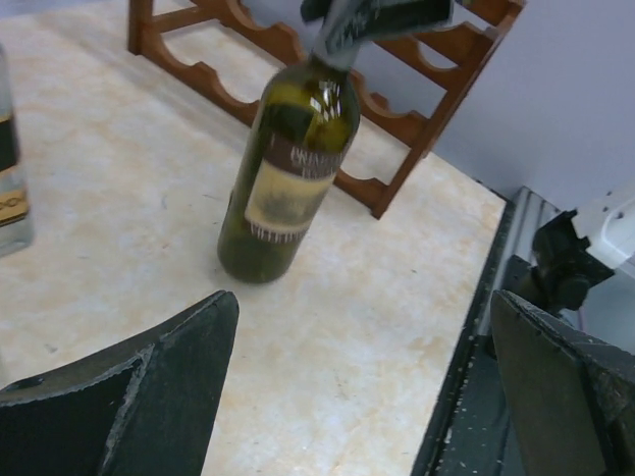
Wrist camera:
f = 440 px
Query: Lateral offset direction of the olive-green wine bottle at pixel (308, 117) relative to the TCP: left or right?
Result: Left.
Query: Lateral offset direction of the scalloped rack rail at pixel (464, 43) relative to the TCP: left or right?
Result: Right.
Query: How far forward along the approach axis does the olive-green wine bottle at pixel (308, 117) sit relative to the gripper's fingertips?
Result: Around 17.2 centimeters.
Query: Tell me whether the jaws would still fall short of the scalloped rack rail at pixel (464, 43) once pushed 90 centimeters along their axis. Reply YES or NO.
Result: NO.
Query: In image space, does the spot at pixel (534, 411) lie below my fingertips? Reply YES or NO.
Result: YES.
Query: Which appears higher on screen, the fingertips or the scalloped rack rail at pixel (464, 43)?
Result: The scalloped rack rail at pixel (464, 43).
